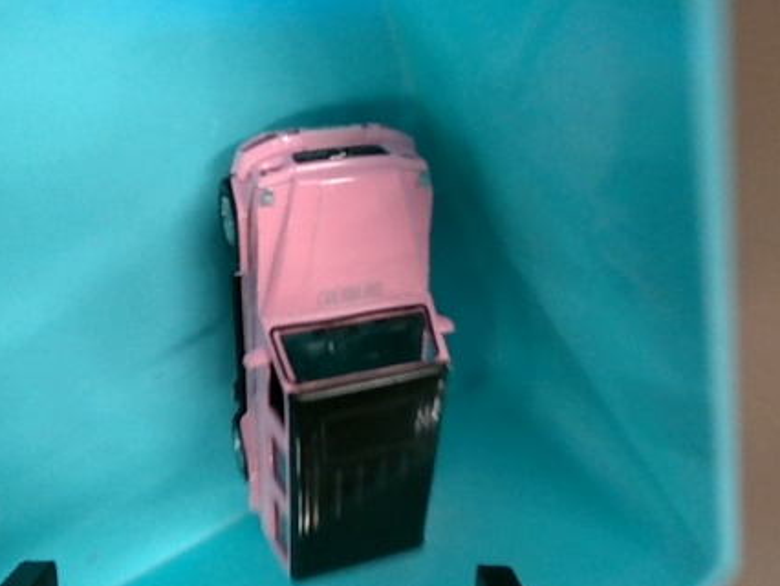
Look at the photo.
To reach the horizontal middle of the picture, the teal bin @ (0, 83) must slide right.
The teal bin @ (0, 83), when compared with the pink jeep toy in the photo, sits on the left.
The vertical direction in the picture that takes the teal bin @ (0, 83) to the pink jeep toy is down.
